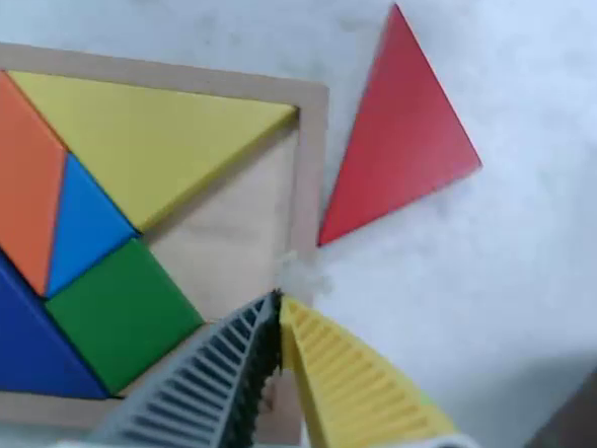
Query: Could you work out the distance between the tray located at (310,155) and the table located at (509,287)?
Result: About 0.084 m.
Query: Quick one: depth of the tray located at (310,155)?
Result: About 0.157 m.
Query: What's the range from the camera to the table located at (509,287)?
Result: About 0.162 m.
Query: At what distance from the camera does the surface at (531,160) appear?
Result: About 0.170 m.
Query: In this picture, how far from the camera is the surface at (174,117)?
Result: About 0.155 m.
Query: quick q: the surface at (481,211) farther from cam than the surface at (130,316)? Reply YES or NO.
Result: YES.
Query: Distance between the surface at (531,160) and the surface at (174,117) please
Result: About 0.130 m.
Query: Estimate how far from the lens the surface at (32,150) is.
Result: About 0.150 m.
